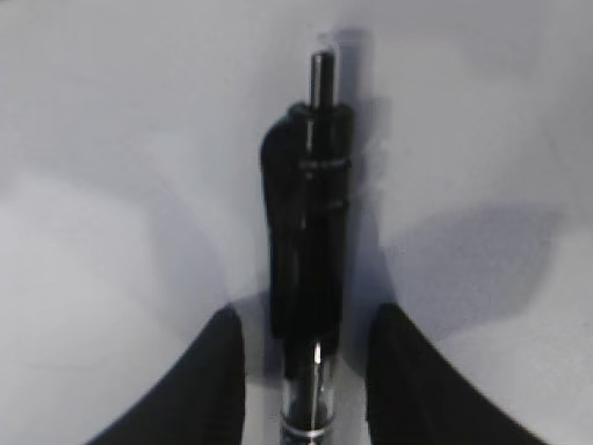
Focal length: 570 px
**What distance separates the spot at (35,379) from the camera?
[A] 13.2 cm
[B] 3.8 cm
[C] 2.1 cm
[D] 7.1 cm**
[A]

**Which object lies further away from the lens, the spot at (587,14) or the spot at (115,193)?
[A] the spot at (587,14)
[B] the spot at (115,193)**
[B]

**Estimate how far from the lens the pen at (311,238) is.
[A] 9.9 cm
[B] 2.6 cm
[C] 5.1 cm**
[A]

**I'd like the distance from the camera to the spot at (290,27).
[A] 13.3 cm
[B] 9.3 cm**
[B]

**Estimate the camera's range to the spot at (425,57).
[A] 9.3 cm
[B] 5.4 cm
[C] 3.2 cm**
[A]

